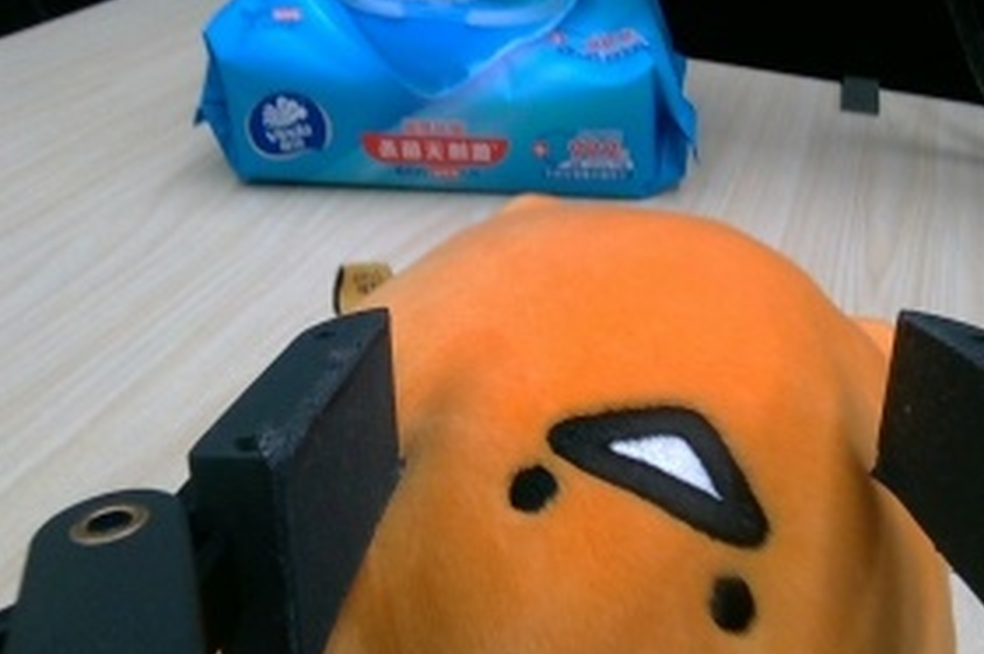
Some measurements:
**Question:** To be centred horizontally in the shot, must the plush at [649, 561] move to the right or to the left?
A. right B. left
**Answer:** B.

**Question:** If the robot picked up the blue wipes pack at [506, 89], which way would it have to carry it in the image to reach the plush at [649, 561], down or up?
A. up B. down
**Answer:** B.

**Question:** Quick check: is the blue wipes pack at [506, 89] more than 3 centimeters wide?
A. No B. Yes
**Answer:** B.

**Question:** If the plush at [649, 561] is the reference, is the blue wipes pack at [506, 89] farther from the camera or closer?
A. closer B. farther
**Answer:** B.

